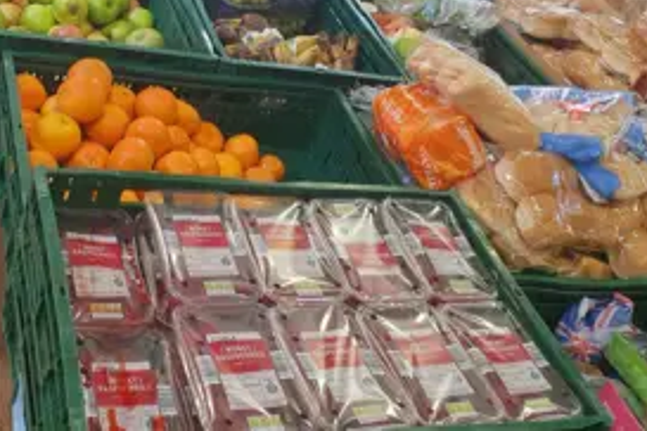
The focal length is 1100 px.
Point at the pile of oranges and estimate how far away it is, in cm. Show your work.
Pixel: (131, 129)
Opposite edges: (20, 103), (283, 166)
Size in pixels = sqrt((283 - 20)**2 + (166 - 103)**2) = 270 px
Actual size ~ 38.9 cm
Depth = focal length * actual size / size in pixels = 1100 * 38.9 / 270 = 158.5 cm
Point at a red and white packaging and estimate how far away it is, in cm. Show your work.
Pixel: (430, 365)
Opposite edges: (375, 309), (484, 420)
Size in pixels = sqrt((484 - 375)**2 + (420 - 309)**2) = 156 px
Actual size ~ 17.5 cm
Depth = focal length * actual size / size in pixels = 1100 * 17.5 / 156 = 123.4 cm
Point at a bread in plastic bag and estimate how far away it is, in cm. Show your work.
Pixel: (475, 95)
Opposite edges: (420, 48), (536, 145)
Size in pixels = sqrt((536 - 420)**2 + (145 - 48)**2) = 151 px
Actual size ~ 22.2 cm
Depth = focal length * actual size / size in pixels = 1100 * 22.2 / 151 = 161.7 cm
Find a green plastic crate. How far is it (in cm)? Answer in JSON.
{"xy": [228, 105], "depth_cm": 174.5}
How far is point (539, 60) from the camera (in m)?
2.020
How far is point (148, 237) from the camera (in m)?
1.278
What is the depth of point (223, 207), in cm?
133.1
